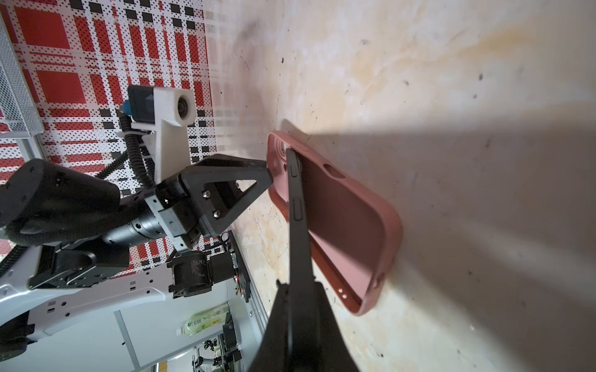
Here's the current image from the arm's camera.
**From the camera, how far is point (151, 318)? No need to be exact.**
About 85 cm

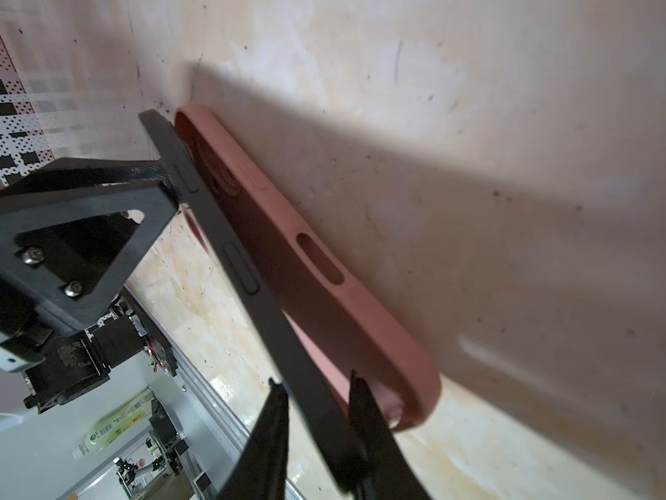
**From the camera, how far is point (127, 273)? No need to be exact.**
About 14 cm

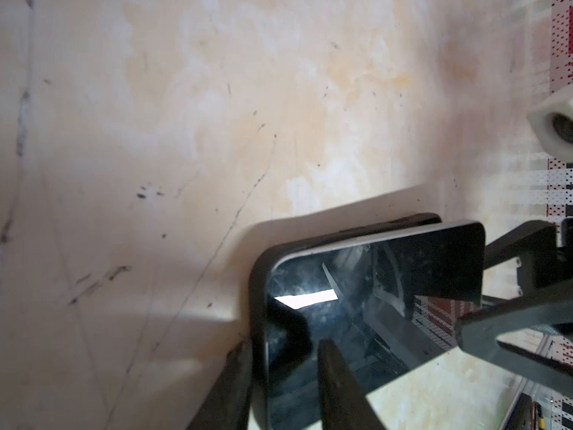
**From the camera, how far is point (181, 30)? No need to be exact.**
About 8 cm

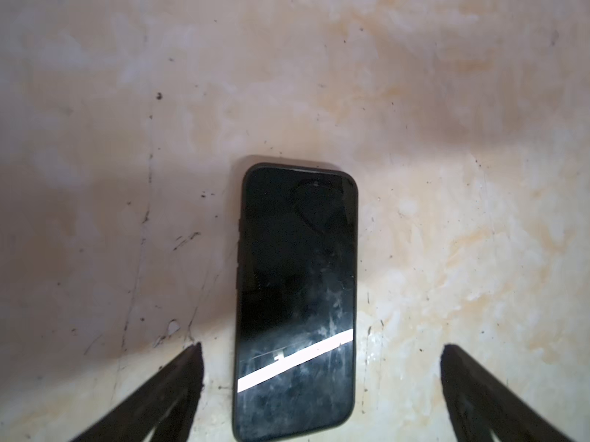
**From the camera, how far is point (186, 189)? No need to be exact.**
About 15 cm

